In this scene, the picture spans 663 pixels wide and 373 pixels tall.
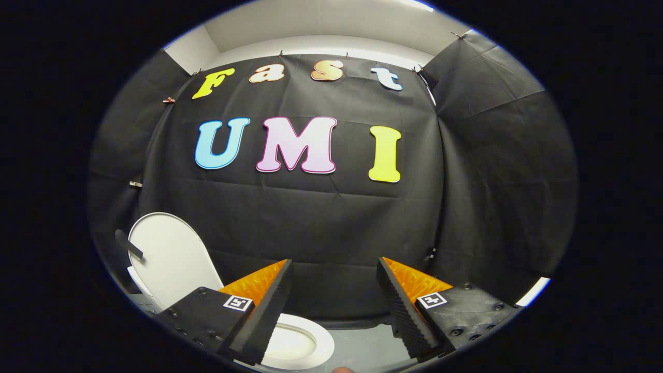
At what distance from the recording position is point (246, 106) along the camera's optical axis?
30.38 inches

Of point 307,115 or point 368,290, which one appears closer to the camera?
point 368,290

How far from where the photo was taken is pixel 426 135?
79.7 centimetres

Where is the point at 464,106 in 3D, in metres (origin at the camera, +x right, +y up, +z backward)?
(0.673, 0.521, -0.581)

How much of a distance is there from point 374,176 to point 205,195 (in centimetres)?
84.3

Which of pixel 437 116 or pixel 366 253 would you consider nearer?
pixel 366 253

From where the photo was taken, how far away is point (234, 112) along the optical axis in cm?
76.0

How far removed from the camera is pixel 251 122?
75.8cm

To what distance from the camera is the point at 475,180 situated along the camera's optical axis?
597 millimetres

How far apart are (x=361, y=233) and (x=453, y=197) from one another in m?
0.513

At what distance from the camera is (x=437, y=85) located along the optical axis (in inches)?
29.05

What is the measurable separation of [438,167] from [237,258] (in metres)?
1.133

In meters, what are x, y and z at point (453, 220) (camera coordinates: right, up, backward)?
(0.578, -0.156, -0.686)

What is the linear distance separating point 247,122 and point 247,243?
0.714m

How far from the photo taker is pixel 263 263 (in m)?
0.646

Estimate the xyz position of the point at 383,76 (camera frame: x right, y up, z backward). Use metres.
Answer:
(0.304, 0.882, -0.836)

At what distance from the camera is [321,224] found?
69.6 centimetres

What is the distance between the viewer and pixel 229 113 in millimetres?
757

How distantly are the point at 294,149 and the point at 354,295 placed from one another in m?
0.819

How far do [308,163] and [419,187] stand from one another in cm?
53.9
